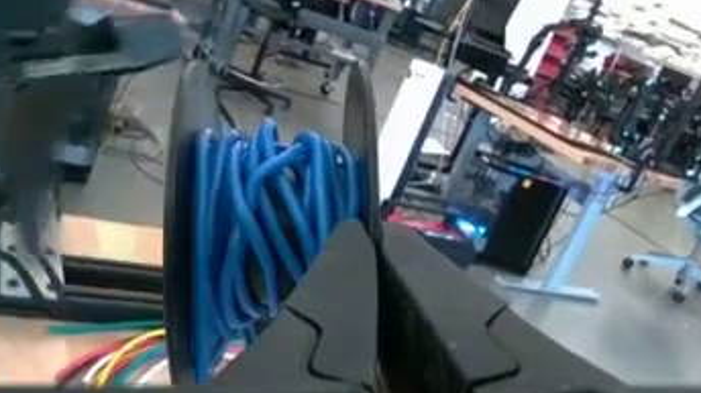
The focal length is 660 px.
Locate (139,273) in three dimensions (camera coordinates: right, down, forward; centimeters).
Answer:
(-20.1, 7.3, 61.8)

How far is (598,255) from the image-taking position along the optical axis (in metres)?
4.335

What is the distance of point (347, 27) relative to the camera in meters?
5.076

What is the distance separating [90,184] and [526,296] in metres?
2.117

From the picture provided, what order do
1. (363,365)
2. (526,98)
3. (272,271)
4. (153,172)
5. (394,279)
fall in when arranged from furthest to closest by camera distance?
(526,98) > (153,172) > (272,271) > (394,279) > (363,365)

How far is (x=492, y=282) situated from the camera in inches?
129.32

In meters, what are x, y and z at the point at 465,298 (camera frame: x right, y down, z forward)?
(0.013, 0.012, 0.078)

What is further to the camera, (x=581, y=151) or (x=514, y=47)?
(x=514, y=47)

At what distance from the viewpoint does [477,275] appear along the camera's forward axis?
331.4 centimetres

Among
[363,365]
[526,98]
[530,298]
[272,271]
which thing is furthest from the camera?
[526,98]

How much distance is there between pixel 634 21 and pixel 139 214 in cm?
317.4

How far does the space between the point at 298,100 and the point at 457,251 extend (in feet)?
9.230

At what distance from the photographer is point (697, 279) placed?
430.5 cm

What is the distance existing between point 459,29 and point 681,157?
146.3cm

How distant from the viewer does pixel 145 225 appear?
2.549 m

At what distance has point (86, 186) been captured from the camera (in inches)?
103.54

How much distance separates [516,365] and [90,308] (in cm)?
54.6

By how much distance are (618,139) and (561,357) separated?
3.834m

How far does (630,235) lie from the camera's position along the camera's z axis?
5.021m

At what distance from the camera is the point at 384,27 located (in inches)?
205.80

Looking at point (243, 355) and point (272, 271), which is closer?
point (243, 355)

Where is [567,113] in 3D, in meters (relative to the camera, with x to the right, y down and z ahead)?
(1.238, -0.484, 3.798)
